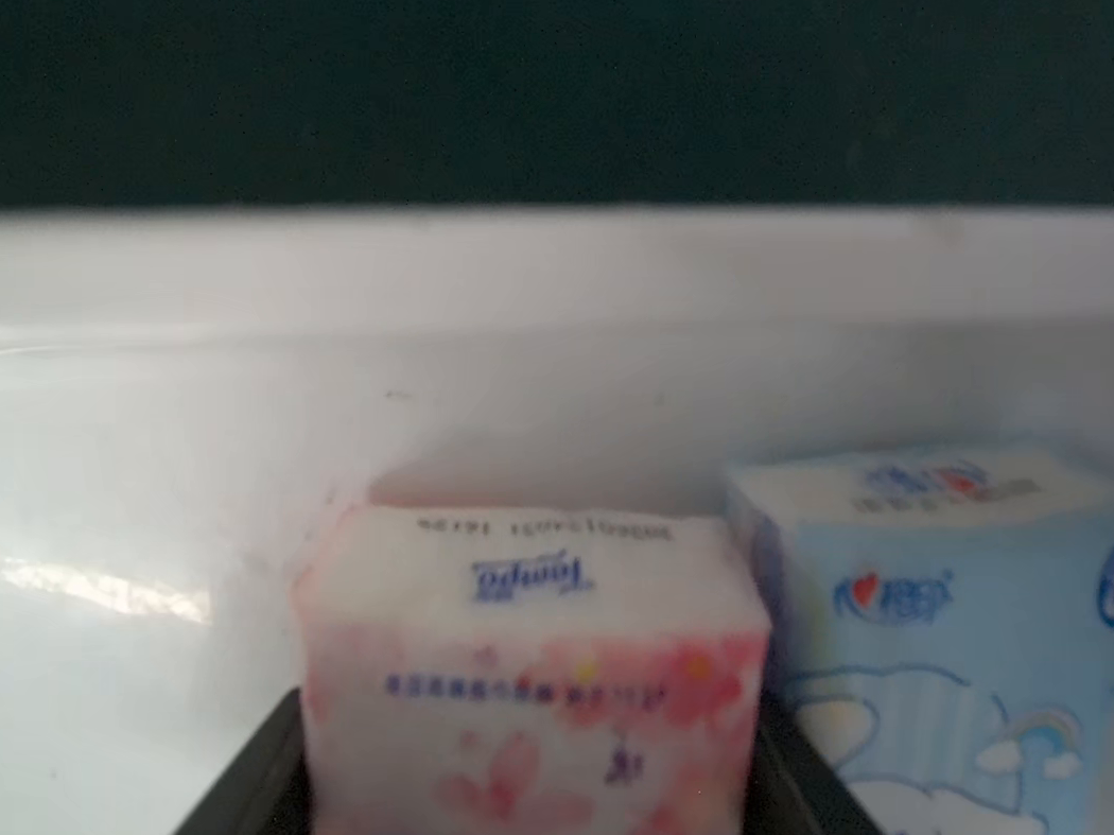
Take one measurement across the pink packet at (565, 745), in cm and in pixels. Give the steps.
Physical span ~ 4.7 cm
Endpoints: (307, 745), (750, 745)
Span in the image = 750 - 307 = 443 px
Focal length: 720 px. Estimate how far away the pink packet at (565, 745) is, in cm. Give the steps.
Depth = focal length * physical span / span in the image = 720 * 4.7 / 443 = 7.6 cm
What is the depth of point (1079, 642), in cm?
9.1
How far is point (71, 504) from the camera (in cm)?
9.7
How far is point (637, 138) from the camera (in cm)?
10.6
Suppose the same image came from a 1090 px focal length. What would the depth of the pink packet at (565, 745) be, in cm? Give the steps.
Depth = focal length * physical span / span in the image = 1090 * 4.7 / 443 = 11.6 cm
